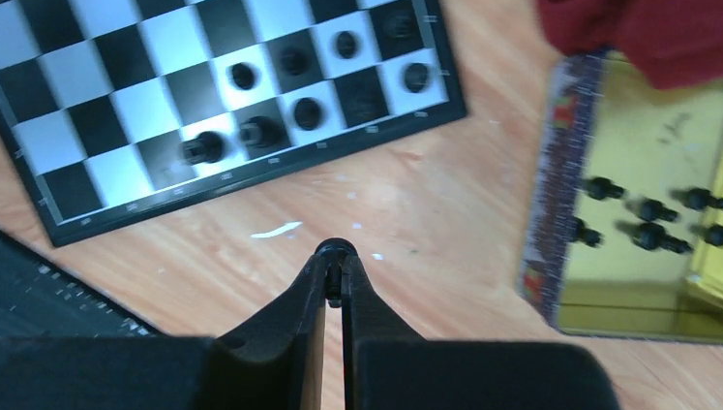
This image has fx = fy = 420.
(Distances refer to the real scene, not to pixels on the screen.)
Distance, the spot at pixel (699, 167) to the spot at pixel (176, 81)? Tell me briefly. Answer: roughly 34.7 cm
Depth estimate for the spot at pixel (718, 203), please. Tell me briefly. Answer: About 28.6 cm from the camera.
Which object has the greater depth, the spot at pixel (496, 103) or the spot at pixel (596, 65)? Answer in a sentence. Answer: That would be the spot at pixel (496, 103).
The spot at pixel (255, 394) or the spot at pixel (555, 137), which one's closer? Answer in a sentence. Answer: The spot at pixel (255, 394) is nearer.
